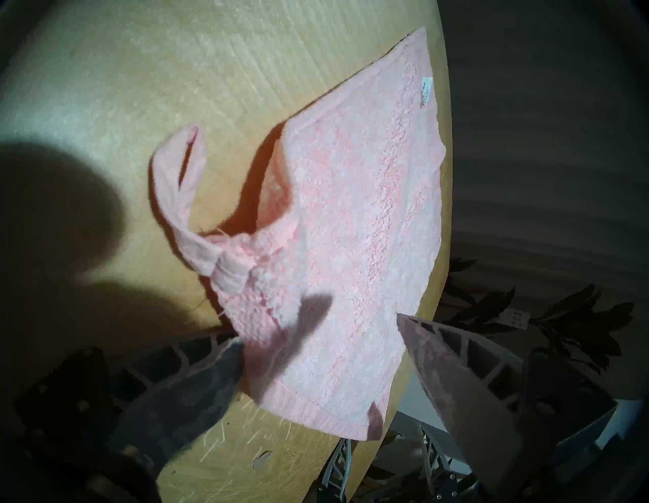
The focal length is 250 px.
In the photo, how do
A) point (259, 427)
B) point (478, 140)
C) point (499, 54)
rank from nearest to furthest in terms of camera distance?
point (259, 427)
point (499, 54)
point (478, 140)

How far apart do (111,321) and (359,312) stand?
0.529 feet

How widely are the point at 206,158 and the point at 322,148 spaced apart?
0.06 metres

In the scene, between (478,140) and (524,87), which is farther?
(478,140)

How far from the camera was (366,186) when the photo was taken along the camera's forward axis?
0.16 m

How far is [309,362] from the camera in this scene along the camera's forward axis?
15.0 centimetres

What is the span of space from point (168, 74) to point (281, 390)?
0.498 ft

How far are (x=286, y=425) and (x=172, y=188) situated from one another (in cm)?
15.9

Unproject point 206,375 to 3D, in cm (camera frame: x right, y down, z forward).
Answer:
(-3.4, 3.8, 7.0)

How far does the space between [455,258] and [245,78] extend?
133.7 centimetres

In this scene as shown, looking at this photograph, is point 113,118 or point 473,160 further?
point 473,160

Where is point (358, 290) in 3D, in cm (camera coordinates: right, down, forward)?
(2.9, 3.0, 18.4)

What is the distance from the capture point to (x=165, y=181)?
0.230 ft

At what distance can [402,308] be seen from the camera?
29.6 cm

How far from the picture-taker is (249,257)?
0.274 ft

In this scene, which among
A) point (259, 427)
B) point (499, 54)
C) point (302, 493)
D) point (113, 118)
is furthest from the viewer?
point (499, 54)

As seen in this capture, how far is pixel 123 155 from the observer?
0.06m

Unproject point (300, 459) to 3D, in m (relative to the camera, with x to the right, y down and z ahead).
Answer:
(-0.016, 0.169, 0.178)

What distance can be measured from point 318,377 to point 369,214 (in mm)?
119

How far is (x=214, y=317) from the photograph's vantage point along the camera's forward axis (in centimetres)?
9.6

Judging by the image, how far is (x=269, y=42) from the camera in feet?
0.29

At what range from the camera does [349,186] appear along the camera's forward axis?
147 mm

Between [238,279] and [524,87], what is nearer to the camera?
[238,279]
